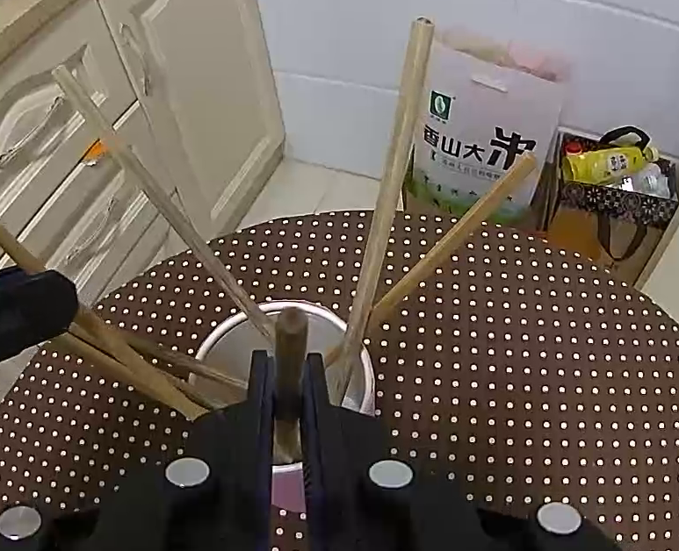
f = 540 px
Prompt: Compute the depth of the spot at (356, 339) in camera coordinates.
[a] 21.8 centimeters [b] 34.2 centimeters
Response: [a] 21.8 centimeters

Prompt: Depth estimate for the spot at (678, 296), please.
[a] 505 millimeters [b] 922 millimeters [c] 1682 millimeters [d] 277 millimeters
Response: [b] 922 millimeters

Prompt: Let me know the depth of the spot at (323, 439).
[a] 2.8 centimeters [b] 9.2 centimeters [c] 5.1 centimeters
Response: [b] 9.2 centimeters

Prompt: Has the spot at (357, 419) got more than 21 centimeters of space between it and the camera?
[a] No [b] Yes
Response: [a] No

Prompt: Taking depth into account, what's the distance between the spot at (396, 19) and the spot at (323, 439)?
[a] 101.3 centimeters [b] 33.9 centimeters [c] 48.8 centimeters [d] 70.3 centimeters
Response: [a] 101.3 centimeters

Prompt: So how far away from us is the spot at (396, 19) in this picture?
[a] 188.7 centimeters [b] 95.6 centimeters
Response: [b] 95.6 centimeters

